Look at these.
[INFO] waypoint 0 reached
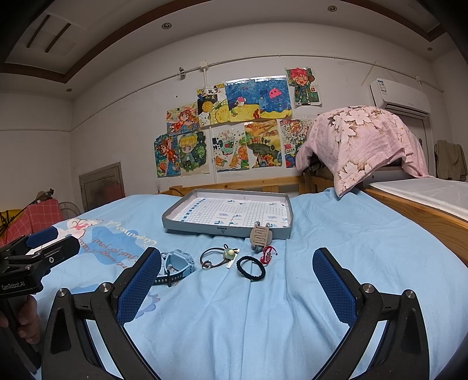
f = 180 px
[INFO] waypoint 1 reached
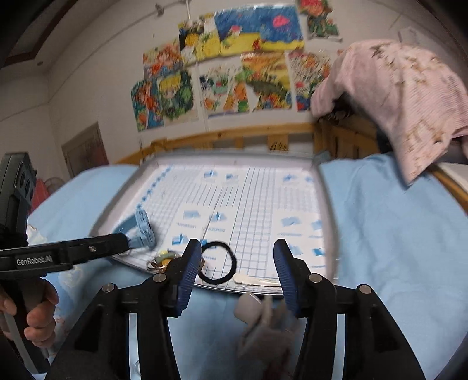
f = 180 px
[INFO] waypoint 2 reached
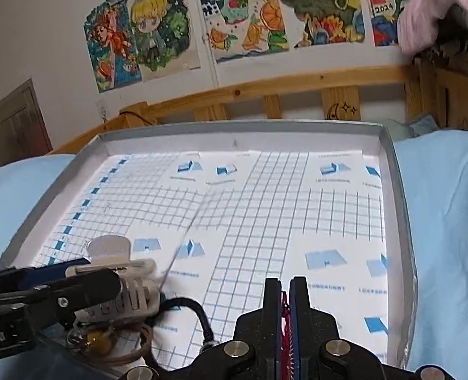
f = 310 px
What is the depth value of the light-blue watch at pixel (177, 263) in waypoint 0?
306 millimeters

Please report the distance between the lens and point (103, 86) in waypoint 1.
953 millimeters

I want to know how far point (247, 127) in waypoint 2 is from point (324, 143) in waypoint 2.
80 millimeters

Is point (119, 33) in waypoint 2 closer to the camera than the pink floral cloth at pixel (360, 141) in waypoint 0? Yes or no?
No

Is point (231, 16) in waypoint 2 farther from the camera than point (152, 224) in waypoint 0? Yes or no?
Yes

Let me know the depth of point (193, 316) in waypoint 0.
189 millimeters

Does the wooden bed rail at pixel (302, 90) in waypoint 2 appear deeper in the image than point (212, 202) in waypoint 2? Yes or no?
Yes

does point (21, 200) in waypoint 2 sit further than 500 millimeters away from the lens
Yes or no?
No

